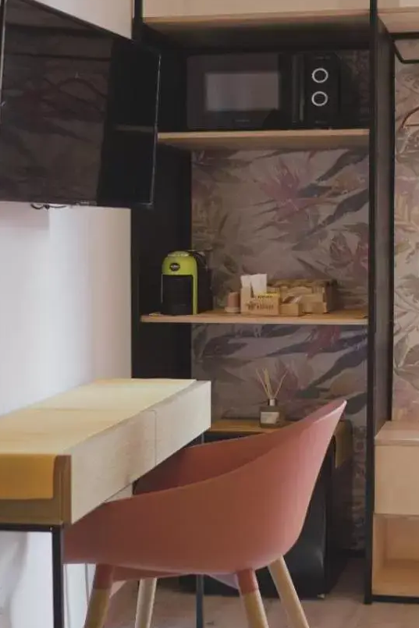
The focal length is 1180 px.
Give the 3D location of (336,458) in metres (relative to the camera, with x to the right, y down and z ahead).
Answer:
(0.43, 0.49, 3.97)

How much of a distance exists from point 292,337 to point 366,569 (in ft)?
3.12

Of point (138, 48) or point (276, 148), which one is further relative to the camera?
point (276, 148)

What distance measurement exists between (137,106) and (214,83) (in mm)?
749

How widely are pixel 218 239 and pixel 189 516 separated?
6.56 ft

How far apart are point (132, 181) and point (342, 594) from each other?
1578mm

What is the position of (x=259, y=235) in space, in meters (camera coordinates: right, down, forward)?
(0.18, -0.28, 4.31)

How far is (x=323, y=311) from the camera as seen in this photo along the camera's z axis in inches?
156

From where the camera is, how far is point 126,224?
12.4 feet

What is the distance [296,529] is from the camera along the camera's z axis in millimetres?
2704

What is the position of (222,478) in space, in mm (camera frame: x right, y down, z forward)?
(28, 344, 2456)

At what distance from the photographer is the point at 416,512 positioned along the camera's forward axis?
3720 millimetres

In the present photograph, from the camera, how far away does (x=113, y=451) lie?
2.44 m

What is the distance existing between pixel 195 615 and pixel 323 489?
59cm

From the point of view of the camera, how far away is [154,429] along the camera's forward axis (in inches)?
109

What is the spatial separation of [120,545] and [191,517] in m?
0.17

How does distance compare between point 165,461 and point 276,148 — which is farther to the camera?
point 276,148

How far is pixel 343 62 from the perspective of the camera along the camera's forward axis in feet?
12.8

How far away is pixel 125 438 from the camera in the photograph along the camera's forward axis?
2531 mm

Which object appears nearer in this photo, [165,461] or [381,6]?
[165,461]

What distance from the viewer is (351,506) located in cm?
429
